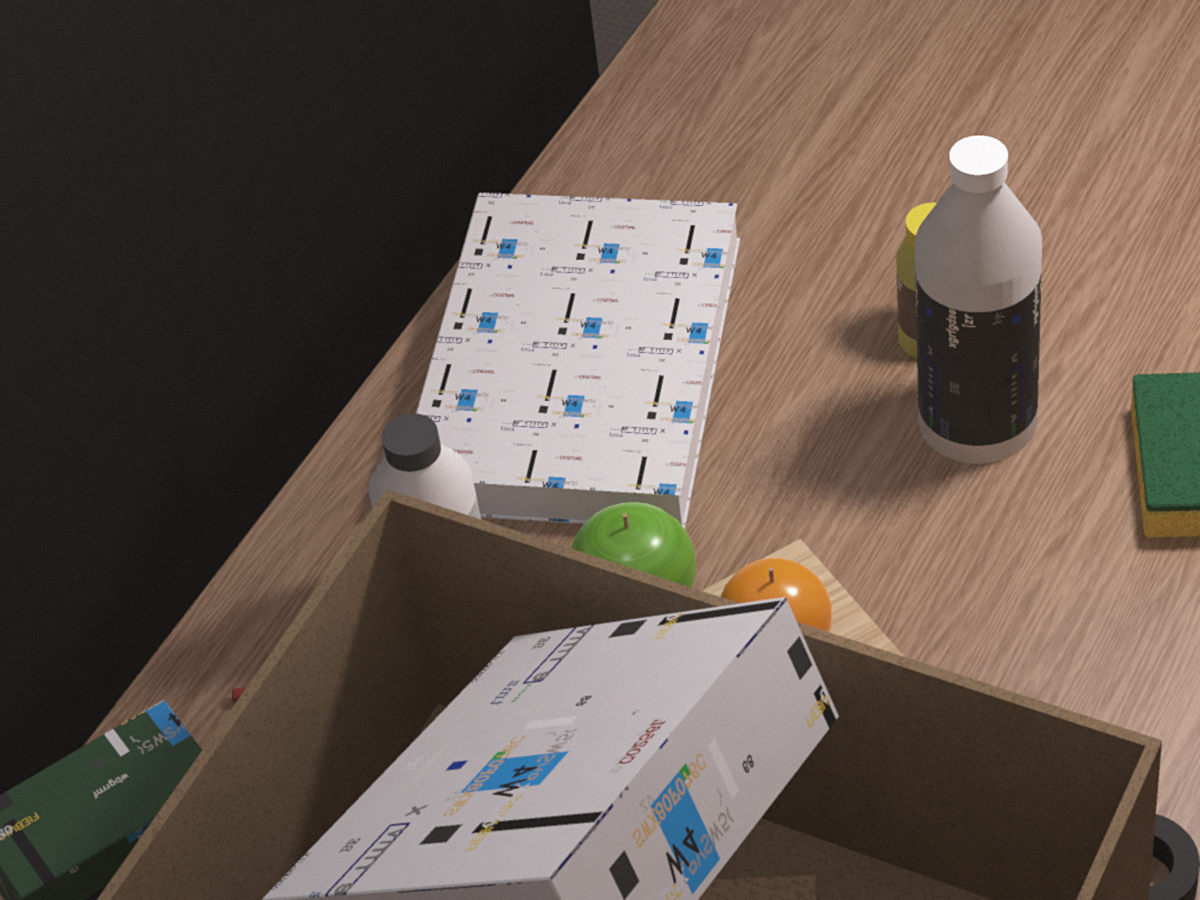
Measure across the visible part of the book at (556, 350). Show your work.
Real size ≈ 16.6 cm
Opposite edges: (440, 328), (712, 380)
Size in pixels = √((712 - 440)² + (380 - 328)²) = 277 px
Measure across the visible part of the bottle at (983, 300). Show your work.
Real size ≈ 6.7 cm
Opposite edges: (916, 300), (1040, 300)
Size in pixels = 1040 - 916 = 124 px
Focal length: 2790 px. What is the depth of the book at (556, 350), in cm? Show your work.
Distance from the camera = focal length × real size / size in pixels = 2790 × 16.6 / 277 = 167.2 cm
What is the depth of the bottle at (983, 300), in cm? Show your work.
Distance from the camera = focal length × real size / size in pixels = 2790 × 6.7 / 124 = 150.8 cm
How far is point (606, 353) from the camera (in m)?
1.631
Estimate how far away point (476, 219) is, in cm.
172.0
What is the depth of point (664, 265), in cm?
167.6
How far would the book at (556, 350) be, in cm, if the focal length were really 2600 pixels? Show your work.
Distance from the camera = focal length × real size / size in pixels = 2600 × 16.6 / 277 = 155.8 cm
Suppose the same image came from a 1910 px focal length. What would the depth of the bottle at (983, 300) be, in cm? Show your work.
Distance from the camera = focal length × real size / size in pixels = 1910 × 6.7 / 124 = 103.2 cm
